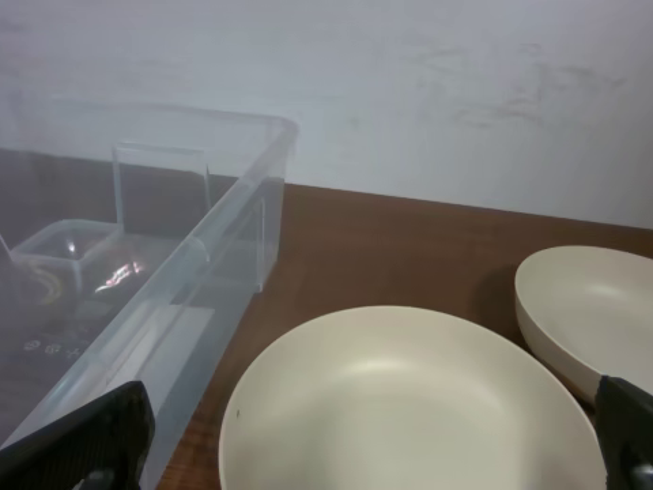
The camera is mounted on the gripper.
What translation of the gripper, in its own frame, lands the fingertips on the cream bowl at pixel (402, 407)?
A: right by 2.6 cm, up by 16.0 cm, forward by 16.0 cm
B: right by 2.6 cm, down by 16.0 cm, forward by 16.0 cm
C: left by 2.6 cm, down by 16.0 cm, forward by 16.0 cm
D: left by 2.6 cm, up by 16.0 cm, forward by 16.0 cm
B
